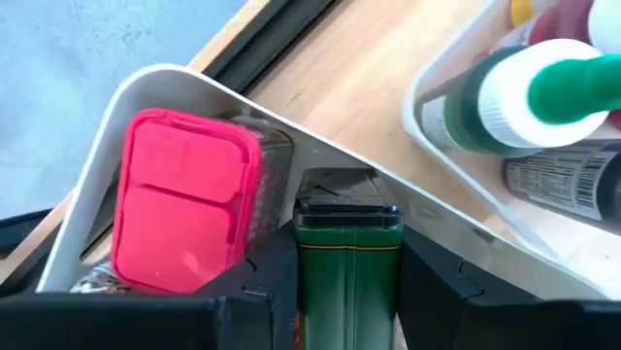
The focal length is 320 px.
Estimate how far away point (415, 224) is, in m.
0.179
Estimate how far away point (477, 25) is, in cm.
16.4
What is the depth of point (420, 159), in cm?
17.6
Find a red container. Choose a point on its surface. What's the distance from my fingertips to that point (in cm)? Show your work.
Where the fingertips would meet: pixel (342, 233), depth ≈ 11.0 cm
Red container: pixel (190, 169), depth ≈ 10.3 cm
Ahead = object depth - fingertip depth = 10.3 - 11.0 = -0.7 cm
Right of the fingertips ≈ -5.0 cm
Down from the fingertips ≈ -2.2 cm
Straight-line distance = √(ahead² + right² + down²) = √((-0.7)² + (-5.0)² + (-2.2)²) = 5.5 cm
